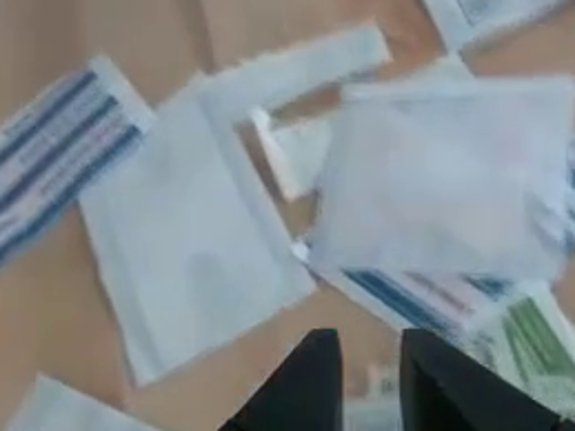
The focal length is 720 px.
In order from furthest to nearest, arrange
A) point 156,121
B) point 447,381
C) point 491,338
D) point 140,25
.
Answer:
1. point 140,25
2. point 156,121
3. point 491,338
4. point 447,381

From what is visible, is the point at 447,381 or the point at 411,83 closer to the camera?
the point at 447,381

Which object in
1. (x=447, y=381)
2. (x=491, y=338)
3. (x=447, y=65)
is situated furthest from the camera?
(x=447, y=65)

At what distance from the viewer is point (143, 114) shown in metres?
0.24

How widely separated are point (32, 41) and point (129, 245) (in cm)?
11.4

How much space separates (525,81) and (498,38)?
1.7cm

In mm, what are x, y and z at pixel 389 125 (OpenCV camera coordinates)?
(28, -25, 200)

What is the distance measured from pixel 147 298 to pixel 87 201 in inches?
1.78

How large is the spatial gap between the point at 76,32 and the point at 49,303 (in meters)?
0.11

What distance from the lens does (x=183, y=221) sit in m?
0.21

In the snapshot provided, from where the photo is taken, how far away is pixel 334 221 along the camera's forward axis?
193mm

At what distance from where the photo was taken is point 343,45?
222 mm

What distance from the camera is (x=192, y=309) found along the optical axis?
196 mm

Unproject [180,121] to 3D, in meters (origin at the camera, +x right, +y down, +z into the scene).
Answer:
(-0.033, -0.030, 0.232)

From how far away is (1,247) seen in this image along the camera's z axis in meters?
0.23

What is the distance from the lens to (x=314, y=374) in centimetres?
8.8

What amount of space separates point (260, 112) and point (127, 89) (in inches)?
2.14

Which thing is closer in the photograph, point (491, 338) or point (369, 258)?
point (491, 338)

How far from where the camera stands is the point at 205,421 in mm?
178

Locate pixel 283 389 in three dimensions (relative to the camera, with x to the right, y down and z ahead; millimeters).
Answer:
(0, 20, 83)

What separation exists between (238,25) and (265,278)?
9.6cm

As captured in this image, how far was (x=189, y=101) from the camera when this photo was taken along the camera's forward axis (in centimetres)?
23.5

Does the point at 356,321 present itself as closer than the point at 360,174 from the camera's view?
Yes
